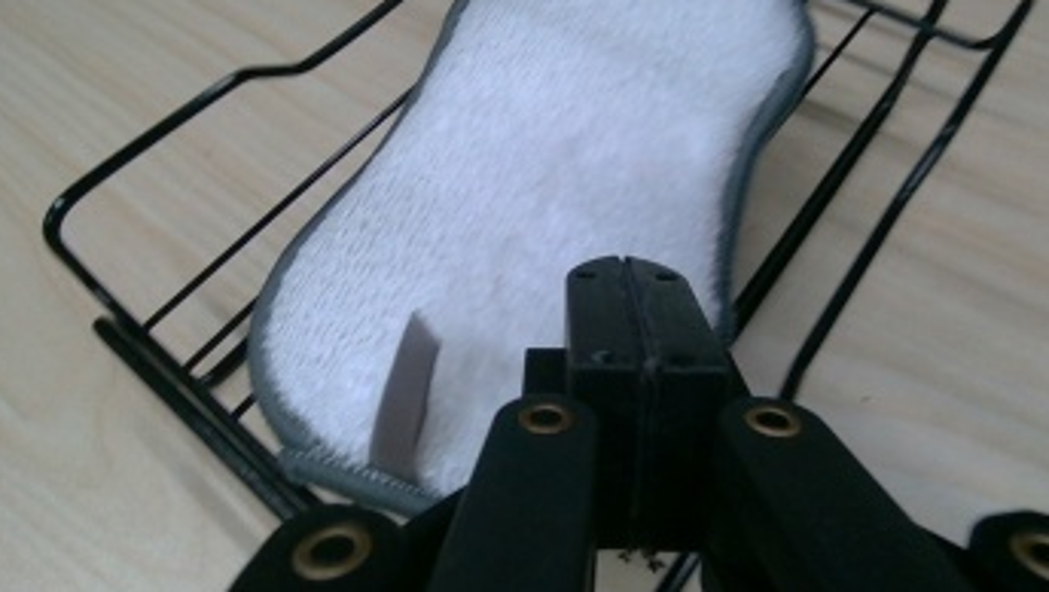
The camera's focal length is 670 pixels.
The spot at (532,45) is 0.050m above the work surface.
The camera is 0.161m above the work surface.
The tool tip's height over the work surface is 0.061m.
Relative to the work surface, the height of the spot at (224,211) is 0.000m.
